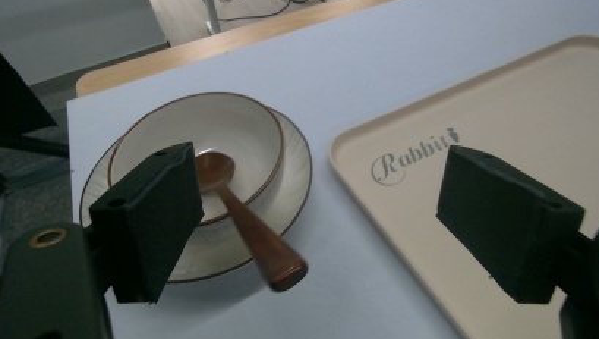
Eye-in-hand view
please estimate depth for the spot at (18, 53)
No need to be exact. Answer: 137 centimeters
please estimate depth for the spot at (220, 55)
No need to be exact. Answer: 42 centimeters
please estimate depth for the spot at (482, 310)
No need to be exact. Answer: 20 centimeters
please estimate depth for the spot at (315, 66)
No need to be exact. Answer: 39 centimeters
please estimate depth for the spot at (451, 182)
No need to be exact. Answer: 10 centimeters
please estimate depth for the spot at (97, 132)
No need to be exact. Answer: 34 centimeters
